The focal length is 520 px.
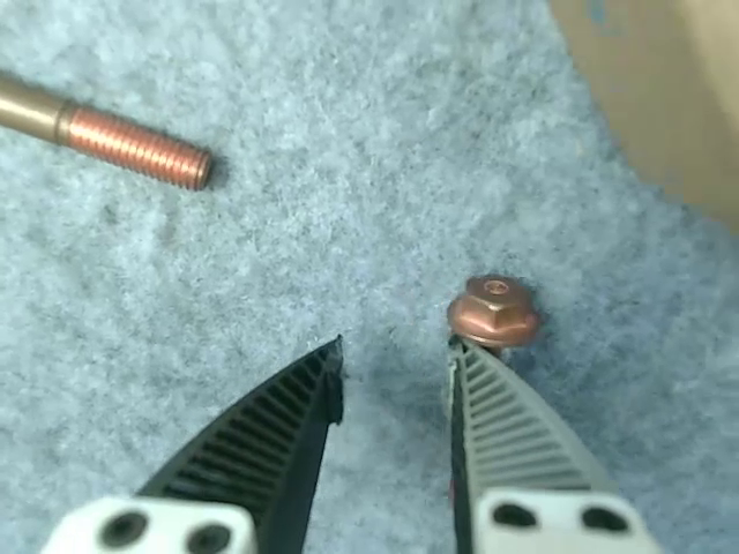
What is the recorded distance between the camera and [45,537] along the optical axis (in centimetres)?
16.8

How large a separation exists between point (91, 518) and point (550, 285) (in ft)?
0.33

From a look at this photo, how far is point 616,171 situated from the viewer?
110 millimetres

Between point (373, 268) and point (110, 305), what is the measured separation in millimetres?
67

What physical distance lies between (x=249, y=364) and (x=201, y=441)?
42mm

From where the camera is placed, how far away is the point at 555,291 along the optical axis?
0.402 ft

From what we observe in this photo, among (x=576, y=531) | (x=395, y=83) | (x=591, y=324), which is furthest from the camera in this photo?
(x=591, y=324)

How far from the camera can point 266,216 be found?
11.9 cm

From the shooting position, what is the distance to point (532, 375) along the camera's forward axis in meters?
0.13

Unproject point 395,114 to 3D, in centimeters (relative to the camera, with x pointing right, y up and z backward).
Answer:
(0.5, 3.3, -10.8)

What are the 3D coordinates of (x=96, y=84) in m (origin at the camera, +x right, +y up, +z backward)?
(-0.057, 0.040, -0.109)

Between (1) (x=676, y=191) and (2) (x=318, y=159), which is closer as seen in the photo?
(1) (x=676, y=191)

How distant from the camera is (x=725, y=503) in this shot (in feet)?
0.48

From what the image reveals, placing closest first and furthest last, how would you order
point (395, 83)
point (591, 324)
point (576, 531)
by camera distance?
point (576, 531) → point (395, 83) → point (591, 324)

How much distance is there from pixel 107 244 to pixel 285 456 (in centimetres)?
6.8

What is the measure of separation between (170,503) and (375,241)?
67 mm

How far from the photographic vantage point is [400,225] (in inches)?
4.64

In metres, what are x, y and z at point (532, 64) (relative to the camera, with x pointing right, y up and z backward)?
(0.032, 0.042, -0.103)

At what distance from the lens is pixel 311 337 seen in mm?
131

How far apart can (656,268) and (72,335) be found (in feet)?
0.47

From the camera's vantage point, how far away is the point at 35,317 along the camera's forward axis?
133 mm

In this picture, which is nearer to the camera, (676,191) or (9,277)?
(676,191)
